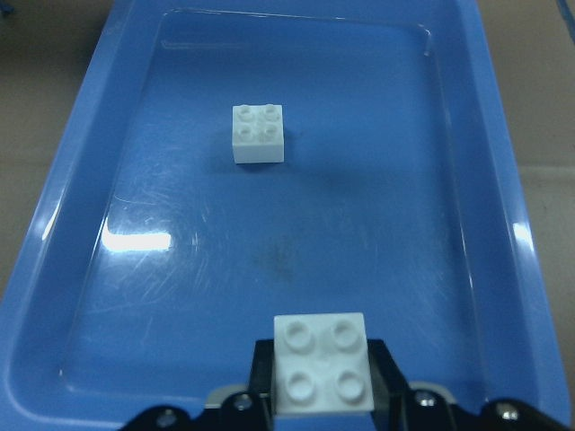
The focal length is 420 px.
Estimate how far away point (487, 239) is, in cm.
23.5
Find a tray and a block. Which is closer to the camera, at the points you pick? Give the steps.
Tray: at (166, 250), depth ≈ 24.4 cm
Block: at (320, 349), depth ≈ 14.2 cm
Compare the depths: 14.2 < 24.4
Answer: block
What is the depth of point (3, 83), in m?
0.303
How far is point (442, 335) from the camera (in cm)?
22.6
